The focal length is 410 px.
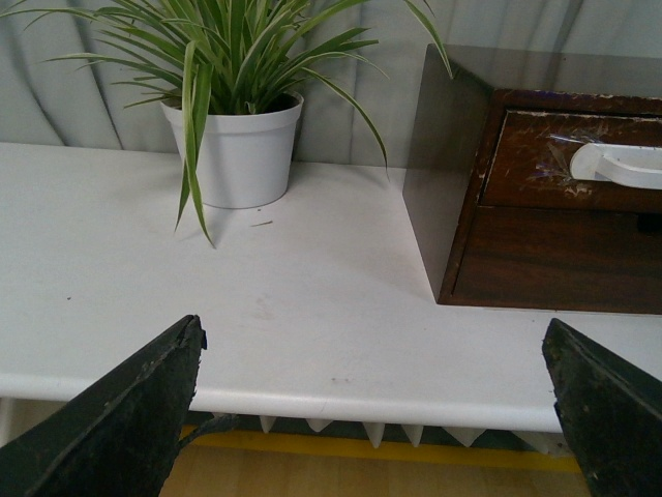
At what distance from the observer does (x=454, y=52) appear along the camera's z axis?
0.473m

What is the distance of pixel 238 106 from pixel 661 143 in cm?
42.4

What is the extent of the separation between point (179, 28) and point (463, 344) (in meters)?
0.444

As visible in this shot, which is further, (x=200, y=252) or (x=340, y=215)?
(x=340, y=215)

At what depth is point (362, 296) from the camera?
0.422 m

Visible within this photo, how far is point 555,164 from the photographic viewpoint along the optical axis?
1.078ft

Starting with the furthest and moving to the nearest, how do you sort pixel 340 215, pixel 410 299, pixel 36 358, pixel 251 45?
1. pixel 340 215
2. pixel 251 45
3. pixel 410 299
4. pixel 36 358

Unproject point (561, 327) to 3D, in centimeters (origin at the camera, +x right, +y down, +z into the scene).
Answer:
(5.3, 1.7, 9.4)

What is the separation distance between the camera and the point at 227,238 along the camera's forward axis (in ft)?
1.637

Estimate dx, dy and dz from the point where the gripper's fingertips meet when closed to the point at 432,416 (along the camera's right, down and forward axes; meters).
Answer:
(0.068, 0.106, 0.215)

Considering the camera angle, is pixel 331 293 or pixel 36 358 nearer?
pixel 36 358

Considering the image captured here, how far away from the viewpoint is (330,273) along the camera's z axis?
452 millimetres

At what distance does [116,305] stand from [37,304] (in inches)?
2.84

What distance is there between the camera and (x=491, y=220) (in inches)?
13.99

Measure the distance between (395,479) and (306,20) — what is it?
951 millimetres

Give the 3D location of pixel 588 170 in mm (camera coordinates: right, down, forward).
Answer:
(206, -67, 327)

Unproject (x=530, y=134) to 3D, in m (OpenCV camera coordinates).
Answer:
(0.154, -0.093, 0.316)

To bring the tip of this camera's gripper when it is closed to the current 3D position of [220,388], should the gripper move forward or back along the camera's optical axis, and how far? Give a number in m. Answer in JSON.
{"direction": "forward", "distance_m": 0.217}

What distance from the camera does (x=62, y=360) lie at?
333 millimetres

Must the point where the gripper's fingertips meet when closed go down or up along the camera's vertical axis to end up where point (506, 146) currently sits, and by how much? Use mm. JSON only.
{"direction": "up", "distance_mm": 103}

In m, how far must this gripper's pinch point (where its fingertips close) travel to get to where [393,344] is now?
0.278

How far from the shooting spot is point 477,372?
34.8 centimetres

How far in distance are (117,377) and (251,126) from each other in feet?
1.462

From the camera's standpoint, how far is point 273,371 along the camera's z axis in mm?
336

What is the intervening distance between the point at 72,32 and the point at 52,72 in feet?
0.255

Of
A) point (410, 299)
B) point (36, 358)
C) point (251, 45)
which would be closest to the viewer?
point (36, 358)

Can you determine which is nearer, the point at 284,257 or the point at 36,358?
the point at 36,358
